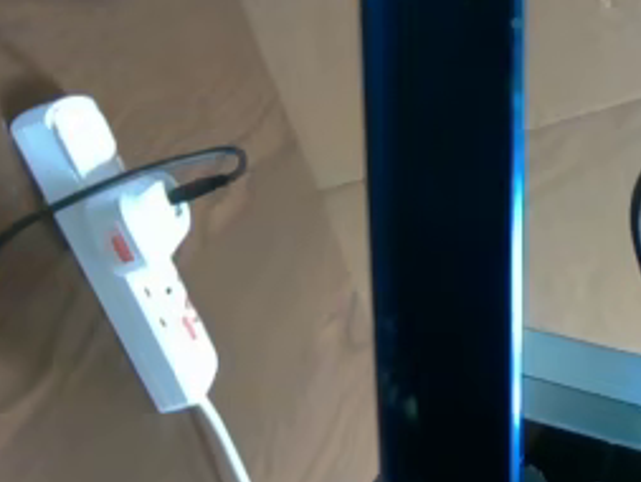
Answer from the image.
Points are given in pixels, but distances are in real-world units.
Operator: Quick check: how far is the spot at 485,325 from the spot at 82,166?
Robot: roughly 48 cm
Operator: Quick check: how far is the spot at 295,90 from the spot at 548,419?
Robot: roughly 80 cm
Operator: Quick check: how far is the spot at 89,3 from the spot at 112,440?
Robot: roughly 31 cm
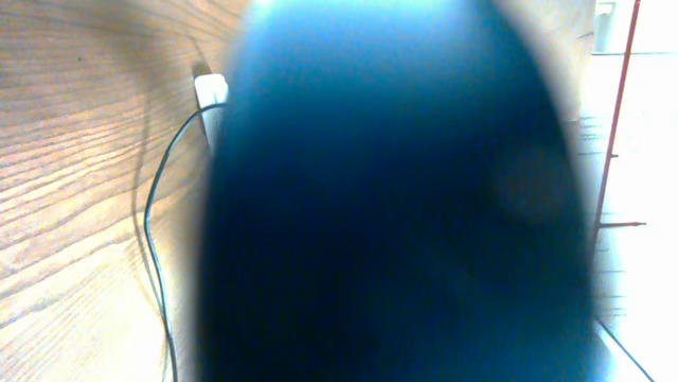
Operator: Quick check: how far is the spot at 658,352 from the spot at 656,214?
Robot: roughly 110 cm
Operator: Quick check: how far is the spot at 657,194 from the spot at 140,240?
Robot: roughly 373 cm
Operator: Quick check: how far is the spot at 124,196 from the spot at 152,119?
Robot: roughly 10 cm
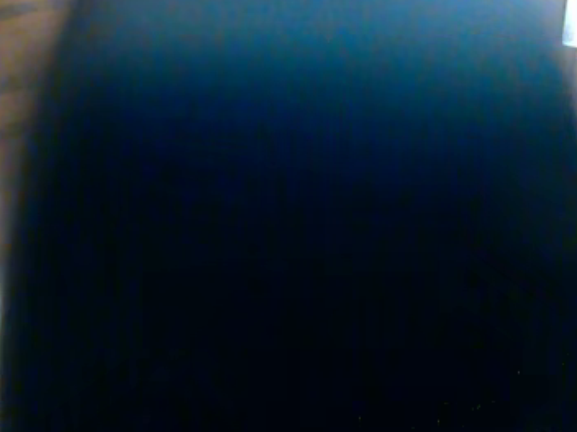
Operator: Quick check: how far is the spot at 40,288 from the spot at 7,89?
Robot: roughly 6 cm
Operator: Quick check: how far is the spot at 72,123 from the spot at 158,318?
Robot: roughly 6 cm
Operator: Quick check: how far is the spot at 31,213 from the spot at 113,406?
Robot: roughly 6 cm
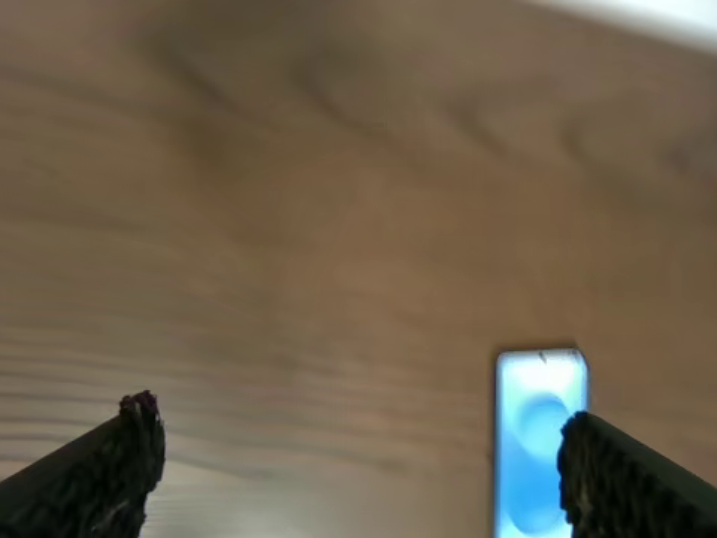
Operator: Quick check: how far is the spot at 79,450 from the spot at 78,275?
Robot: roughly 21 cm
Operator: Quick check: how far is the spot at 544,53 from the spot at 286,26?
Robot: roughly 19 cm
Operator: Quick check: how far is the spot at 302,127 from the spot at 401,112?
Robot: roughly 7 cm
